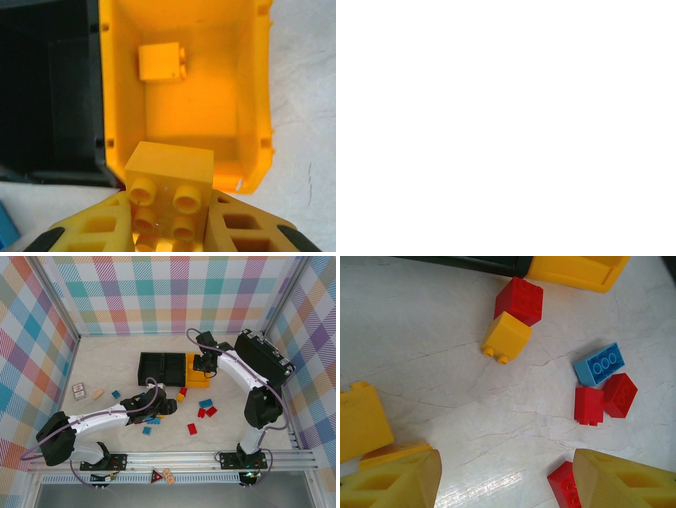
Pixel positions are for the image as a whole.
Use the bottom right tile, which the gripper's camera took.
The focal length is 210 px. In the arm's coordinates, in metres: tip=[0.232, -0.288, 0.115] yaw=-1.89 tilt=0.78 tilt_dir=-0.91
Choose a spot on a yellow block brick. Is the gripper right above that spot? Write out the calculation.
Yellow block brick: pixel (358, 420)
Where the gripper would land: (450, 440)
Error right in the picture ≈ -0.065 m
Error up in the picture ≈ 0.018 m
Picture right, in the arm's axes = (cos(yaw), sin(yaw)) = (cos(-1.89), sin(-1.89)) = (-0.314, -0.949)
Picture up, in the arm's axes = (-sin(yaw), cos(yaw)) = (0.949, -0.314)
Move = error right · picture right + error up · picture up = -0.065 · (-0.314, -0.949) + 0.018 · (0.949, -0.314) = (0.037, 0.056) m
New position = tip + move = (0.232, -0.288) + (0.037, 0.056) = (0.269, -0.232) m
Distance to move = √(0.037² + 0.056²) = 0.067 m
Lined up (within 0.02 m)? 0.067 ≥ 0.02, so no
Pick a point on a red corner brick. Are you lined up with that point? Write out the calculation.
Red corner brick: pixel (563, 483)
Where the gripper would land: (450, 440)
Error right in the picture ≈ 0.107 m
Error up in the picture ≈ -0.046 m
Picture right, in the arm's axes = (cos(yaw), sin(yaw)) = (cos(-1.89), sin(-1.89)) = (-0.314, -0.949)
Picture up, in the arm's axes = (-sin(yaw), cos(yaw)) = (0.949, -0.314)
Move = error right · picture right + error up · picture up = 0.107 · (-0.314, -0.949) + (-0.046) · (0.949, -0.314) = (-0.077, -0.087) m
New position = tip + move = (0.232, -0.288) + (-0.077, -0.087) = (0.155, -0.375) m
Distance to move = √((-0.077)² + (-0.087)²) = 0.116 m
Lined up (within 0.02 m)? 0.116 ≥ 0.02, so no
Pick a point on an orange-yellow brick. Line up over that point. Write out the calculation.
Orange-yellow brick: pixel (506, 336)
Where the gripper would land: (450, 440)
Error right in the picture ≈ 0.037 m
Error up in the picture ≈ 0.090 m
Picture right, in the arm's axes = (cos(yaw), sin(yaw)) = (cos(-1.89), sin(-1.89)) = (-0.314, -0.949)
Picture up, in the arm's axes = (-sin(yaw), cos(yaw)) = (0.949, -0.314)
Move = error right · picture right + error up · picture up = 0.037 · (-0.314, -0.949) + 0.090 · (0.949, -0.314) = (0.074, -0.063) m
New position = tip + move = (0.232, -0.288) + (0.074, -0.063) = (0.306, -0.351) m
Distance to move = √(0.074² + (-0.063)²) = 0.097 m
Lined up before the move (within 0.02 m)? 0.097 ≥ 0.02, so no
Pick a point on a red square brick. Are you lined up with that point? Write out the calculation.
Red square brick: pixel (520, 301)
Where the gripper would land: (450, 440)
Error right in the picture ≈ 0.042 m
Error up in the picture ≈ 0.117 m
Picture right, in the arm's axes = (cos(yaw), sin(yaw)) = (cos(-1.89), sin(-1.89)) = (-0.314, -0.949)
Picture up, in the arm's axes = (-sin(yaw), cos(yaw)) = (0.949, -0.314)
Move = error right · picture right + error up · picture up = 0.042 · (-0.314, -0.949) + 0.117 · (0.949, -0.314) = (0.098, -0.077) m
New position = tip + move = (0.232, -0.288) + (0.098, -0.077) = (0.330, -0.365) m
Distance to move = √(0.098² + (-0.077)²) = 0.125 m
Lined up (within 0.02 m)? 0.125 ≥ 0.02, so no
